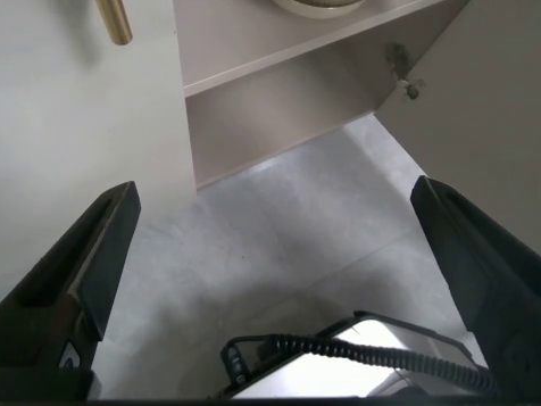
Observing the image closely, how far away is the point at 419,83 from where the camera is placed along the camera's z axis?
583 millimetres

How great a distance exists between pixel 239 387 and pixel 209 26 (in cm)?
41.6

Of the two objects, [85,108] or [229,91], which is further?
[229,91]

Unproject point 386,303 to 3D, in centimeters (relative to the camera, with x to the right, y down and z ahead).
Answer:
(22.9, 19.8, 74.5)

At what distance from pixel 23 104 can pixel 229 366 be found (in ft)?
1.299

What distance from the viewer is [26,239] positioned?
0.408 metres

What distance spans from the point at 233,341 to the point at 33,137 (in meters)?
0.359

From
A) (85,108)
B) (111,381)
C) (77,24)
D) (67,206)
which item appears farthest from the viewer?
(111,381)

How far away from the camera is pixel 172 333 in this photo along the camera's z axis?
655 mm

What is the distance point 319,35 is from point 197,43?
0.417ft

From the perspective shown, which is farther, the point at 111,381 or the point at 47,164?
the point at 111,381

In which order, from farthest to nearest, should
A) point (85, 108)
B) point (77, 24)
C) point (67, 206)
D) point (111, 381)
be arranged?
point (111, 381) > point (67, 206) > point (85, 108) > point (77, 24)

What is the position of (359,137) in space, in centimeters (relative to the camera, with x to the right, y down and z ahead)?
(19.4, -14.6, 83.0)

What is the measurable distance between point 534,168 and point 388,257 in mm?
321

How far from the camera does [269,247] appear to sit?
72.9 cm

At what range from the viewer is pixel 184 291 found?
677 millimetres

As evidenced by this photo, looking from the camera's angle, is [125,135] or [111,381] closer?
[125,135]

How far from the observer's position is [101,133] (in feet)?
0.953

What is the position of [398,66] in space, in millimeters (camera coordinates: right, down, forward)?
(204, -220, 609)

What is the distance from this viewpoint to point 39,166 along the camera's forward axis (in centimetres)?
28.5

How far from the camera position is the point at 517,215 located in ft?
1.900

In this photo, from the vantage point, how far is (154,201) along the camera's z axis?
1.703 feet

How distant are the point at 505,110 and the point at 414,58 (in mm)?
153
